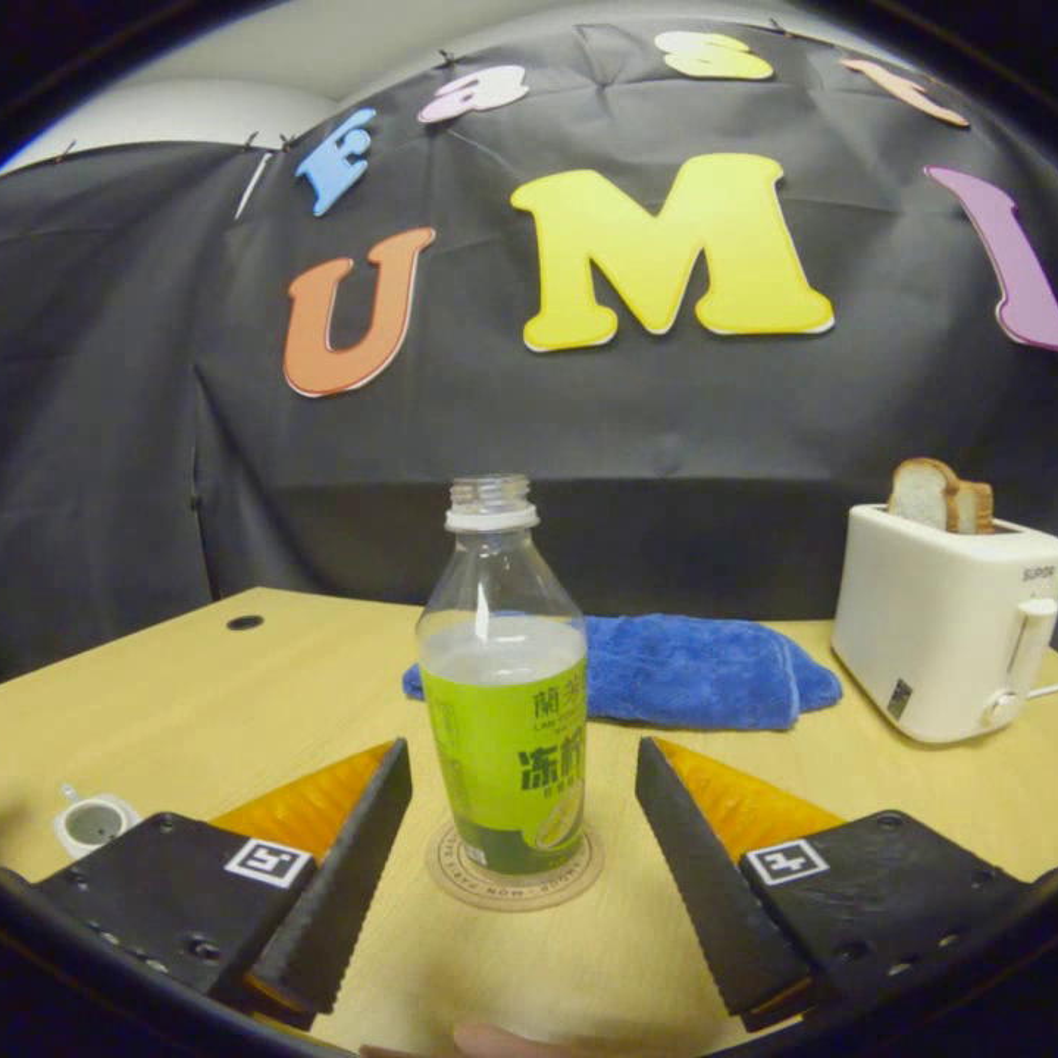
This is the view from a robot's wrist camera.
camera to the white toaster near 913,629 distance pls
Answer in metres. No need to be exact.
Looks like 0.24 metres.
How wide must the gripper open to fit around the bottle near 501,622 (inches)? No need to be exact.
Just about 2 inches.
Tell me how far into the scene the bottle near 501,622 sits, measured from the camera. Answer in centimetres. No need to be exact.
14 centimetres.
